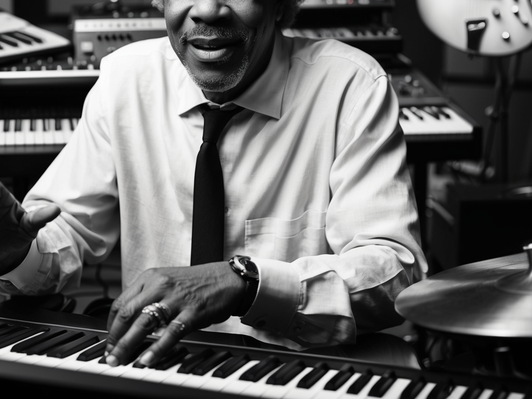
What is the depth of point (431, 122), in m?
2.344
